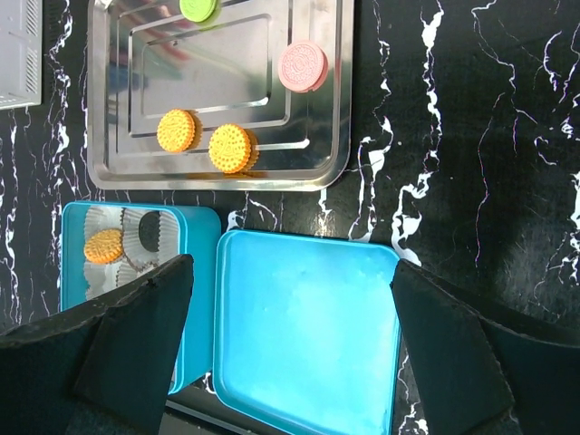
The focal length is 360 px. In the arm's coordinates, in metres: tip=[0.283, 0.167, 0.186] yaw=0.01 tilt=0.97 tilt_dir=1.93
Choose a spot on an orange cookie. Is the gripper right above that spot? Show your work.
Orange cookie: at (176, 129)
Going straight down, the gripper lands at: (382, 247)
Error right in the image ~ -0.217 m
Error up in the image ~ 0.126 m
Image right, in the arm's axes = (cos(yaw), sin(yaw)) = (cos(0.01), sin(0.01)) = (1.000, 0.010)
Image up, in the arm's axes = (-sin(yaw), cos(yaw)) = (-0.010, 1.000)
Move = error right * image right + error up * image up = -0.217 * (1.000, 0.010) + 0.126 * (-0.010, 1.000) = (-0.218, 0.124) m
Goal = tip + move = (0.283, 0.167) + (-0.218, 0.124) = (0.065, 0.291) m
Length of the move = sqrt((-0.218)**2 + 0.124**2) = 0.251 m
Lined up (within 0.02 m)? 0.251 >= 0.02, so no
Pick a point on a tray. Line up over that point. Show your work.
Tray: at (156, 62)
Going straight down, the gripper lands at: (382, 247)
Error right in the image ~ -0.256 m
Error up in the image ~ 0.212 m
Image right, in the arm's axes = (cos(yaw), sin(yaw)) = (cos(0.01), sin(0.01)) = (1.000, 0.010)
Image up, in the arm's axes = (-sin(yaw), cos(yaw)) = (-0.010, 1.000)
Move = error right * image right + error up * image up = -0.256 * (1.000, 0.010) + 0.212 * (-0.010, 1.000) = (-0.258, 0.209) m
Goal = tip + move = (0.283, 0.167) + (-0.258, 0.209) = (0.025, 0.376) m
Length of the move = sqrt((-0.258)**2 + 0.209**2) = 0.332 m
Lined up to begin with (within 0.02 m)? 0.332 >= 0.02, so no
